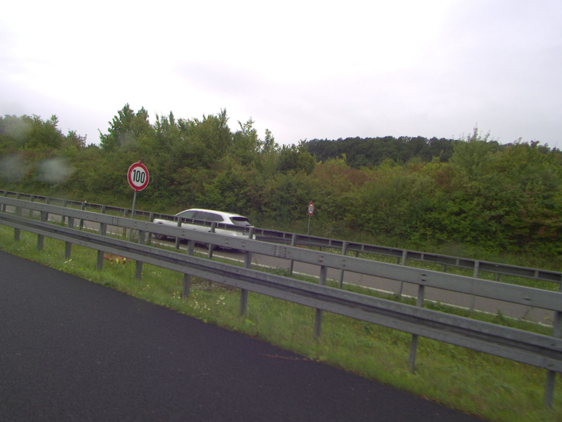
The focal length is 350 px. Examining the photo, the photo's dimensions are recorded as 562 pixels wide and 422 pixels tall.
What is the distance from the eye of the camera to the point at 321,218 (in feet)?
78.0

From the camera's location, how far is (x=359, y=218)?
22350 millimetres

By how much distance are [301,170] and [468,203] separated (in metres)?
13.0

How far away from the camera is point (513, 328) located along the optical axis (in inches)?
251

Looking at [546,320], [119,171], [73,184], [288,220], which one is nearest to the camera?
[546,320]

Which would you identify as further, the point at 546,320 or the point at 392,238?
the point at 392,238

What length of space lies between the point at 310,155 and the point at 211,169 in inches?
364

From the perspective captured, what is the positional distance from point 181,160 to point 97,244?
90.6 ft

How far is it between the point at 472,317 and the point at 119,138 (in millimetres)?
43213

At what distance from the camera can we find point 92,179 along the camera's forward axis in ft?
117

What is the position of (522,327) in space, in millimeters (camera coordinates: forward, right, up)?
(6298, 4269, -1994)

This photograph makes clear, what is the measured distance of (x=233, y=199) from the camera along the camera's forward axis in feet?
87.5

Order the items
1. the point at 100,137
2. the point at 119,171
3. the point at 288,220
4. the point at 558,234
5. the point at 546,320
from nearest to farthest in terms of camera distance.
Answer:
the point at 546,320
the point at 558,234
the point at 288,220
the point at 119,171
the point at 100,137

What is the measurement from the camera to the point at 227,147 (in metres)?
34.0

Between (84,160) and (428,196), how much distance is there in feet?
117

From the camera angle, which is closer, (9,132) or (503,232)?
(503,232)

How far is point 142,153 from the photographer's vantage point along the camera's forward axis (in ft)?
106

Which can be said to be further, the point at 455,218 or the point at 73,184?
the point at 73,184

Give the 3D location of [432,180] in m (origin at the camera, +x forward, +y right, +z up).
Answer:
(21.32, 9.09, 1.74)

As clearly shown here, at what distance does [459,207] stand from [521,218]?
9.18 ft

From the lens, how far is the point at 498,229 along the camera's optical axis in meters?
18.5

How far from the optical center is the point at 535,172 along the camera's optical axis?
19.7 m

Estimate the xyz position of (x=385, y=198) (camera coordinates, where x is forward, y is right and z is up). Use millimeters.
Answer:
(21676, 6427, 745)
